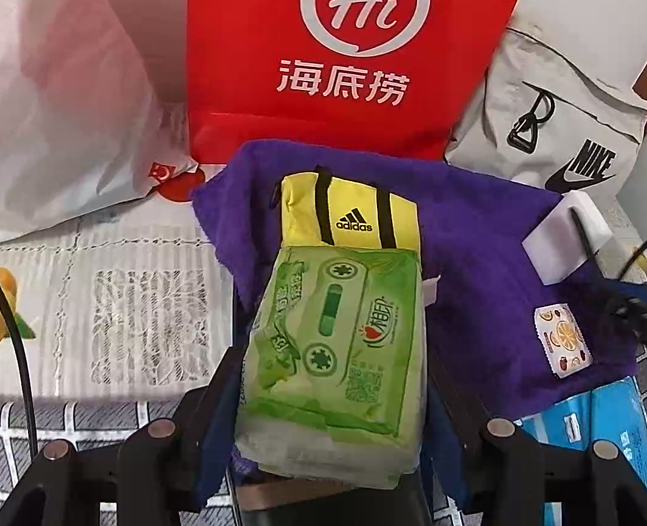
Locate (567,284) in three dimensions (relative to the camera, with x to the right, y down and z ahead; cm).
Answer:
(24.3, 2.2, 31.5)

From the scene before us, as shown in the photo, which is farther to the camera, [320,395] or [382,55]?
[382,55]

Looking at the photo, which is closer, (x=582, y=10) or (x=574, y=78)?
(x=574, y=78)

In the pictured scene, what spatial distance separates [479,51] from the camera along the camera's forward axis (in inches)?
9.22

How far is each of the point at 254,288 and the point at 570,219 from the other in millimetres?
267

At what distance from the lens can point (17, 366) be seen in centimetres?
16.9

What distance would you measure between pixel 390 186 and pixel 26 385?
0.984 feet

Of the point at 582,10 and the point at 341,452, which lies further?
the point at 582,10

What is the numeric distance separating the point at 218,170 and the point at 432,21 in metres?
0.205

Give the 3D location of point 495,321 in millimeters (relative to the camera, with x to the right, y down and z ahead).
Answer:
(133, 46, 265)

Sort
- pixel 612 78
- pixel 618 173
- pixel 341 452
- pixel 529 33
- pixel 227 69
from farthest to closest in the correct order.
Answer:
pixel 618 173, pixel 612 78, pixel 529 33, pixel 227 69, pixel 341 452

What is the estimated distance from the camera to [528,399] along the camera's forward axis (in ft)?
0.668

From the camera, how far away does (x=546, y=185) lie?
0.342m

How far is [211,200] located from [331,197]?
0.088 meters

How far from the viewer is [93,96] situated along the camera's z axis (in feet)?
0.560

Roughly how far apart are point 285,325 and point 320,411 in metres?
0.029

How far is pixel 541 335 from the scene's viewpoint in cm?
26.7

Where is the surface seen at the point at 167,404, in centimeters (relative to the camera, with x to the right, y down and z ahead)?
(-8.4, 7.6, 17.8)

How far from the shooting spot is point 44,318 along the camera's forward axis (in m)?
0.192

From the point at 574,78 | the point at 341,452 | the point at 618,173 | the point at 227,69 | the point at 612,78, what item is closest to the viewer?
the point at 341,452

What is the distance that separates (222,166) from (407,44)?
17.9 centimetres

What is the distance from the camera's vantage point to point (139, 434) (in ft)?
0.233

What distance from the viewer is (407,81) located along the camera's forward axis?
25.1 centimetres
